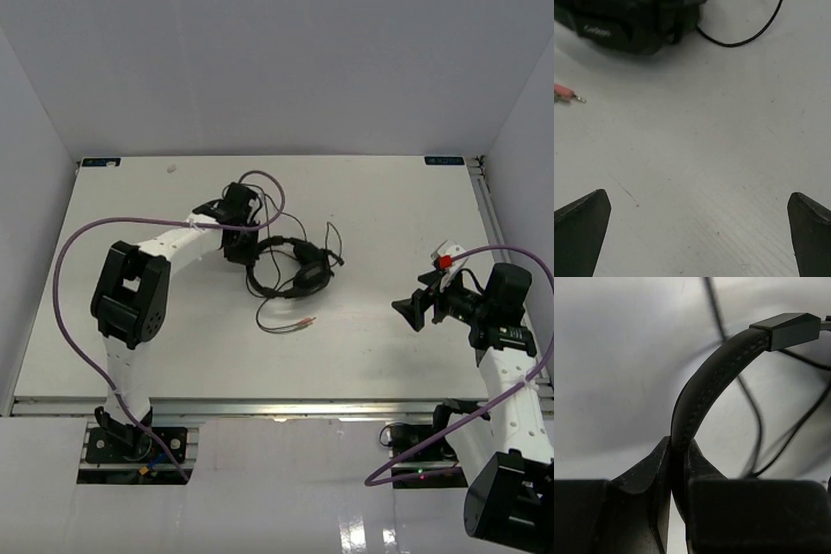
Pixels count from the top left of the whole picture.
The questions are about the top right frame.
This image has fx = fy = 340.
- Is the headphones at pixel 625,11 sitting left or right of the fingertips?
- left
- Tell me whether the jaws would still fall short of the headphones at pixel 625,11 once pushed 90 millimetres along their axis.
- yes
